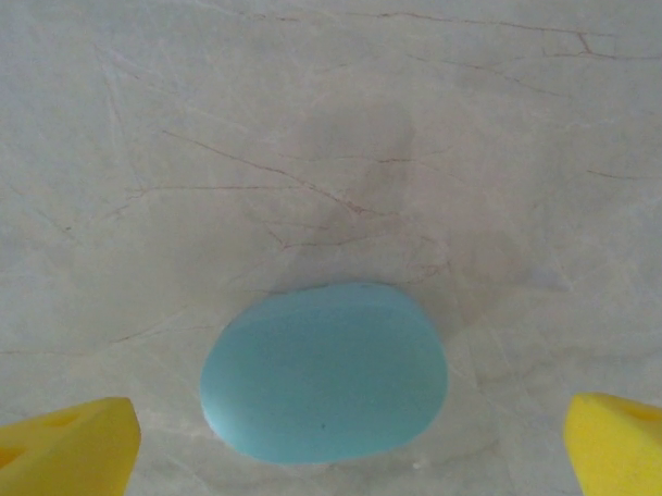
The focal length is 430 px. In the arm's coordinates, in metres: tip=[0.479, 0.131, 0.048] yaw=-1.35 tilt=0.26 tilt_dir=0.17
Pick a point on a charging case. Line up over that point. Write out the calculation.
Charging case: at (323, 372)
Going straight down, the gripper lands at: (348, 397)
Error right in the image ≈ -0.006 m
Error up in the image ≈ 0.006 m
Image right, in the arm's axes = (cos(yaw), sin(yaw)) = (cos(-1.35), sin(-1.35)) = (0.219, -0.976)
Image up, in the arm's axes = (-sin(yaw), cos(yaw)) = (0.976, 0.219)
Move = error right · image right + error up · image up = -0.006 · (0.219, -0.976) + 0.006 · (0.976, 0.219) = (0.005, 0.007) m
New position = tip + move = (0.479, 0.131) + (0.005, 0.007) = (0.484, 0.138) m
Distance to move = √(0.005² + 0.007²) = 0.009 m
Lined up to begin with (within 0.02 m)? 0.009 < 0.02, so yes
